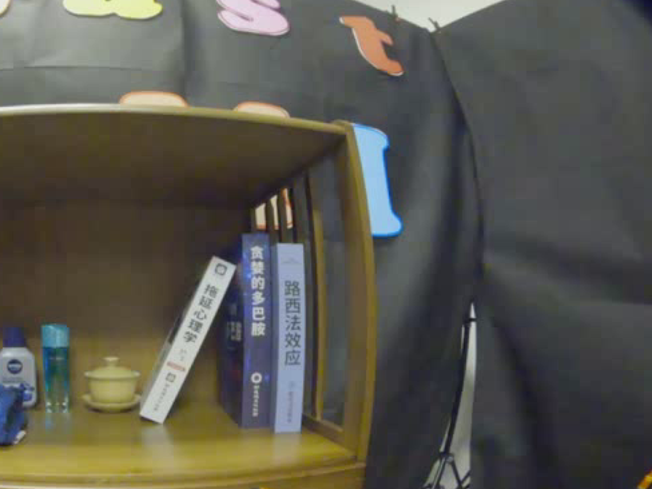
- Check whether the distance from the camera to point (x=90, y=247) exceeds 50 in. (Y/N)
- N
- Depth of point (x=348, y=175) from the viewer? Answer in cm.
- 48.1 cm or so.
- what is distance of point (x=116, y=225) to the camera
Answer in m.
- Roughly 0.640 m.
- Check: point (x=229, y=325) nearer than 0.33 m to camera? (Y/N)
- N
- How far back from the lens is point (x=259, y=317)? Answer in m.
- Point (x=259, y=317) sits about 0.507 m away.
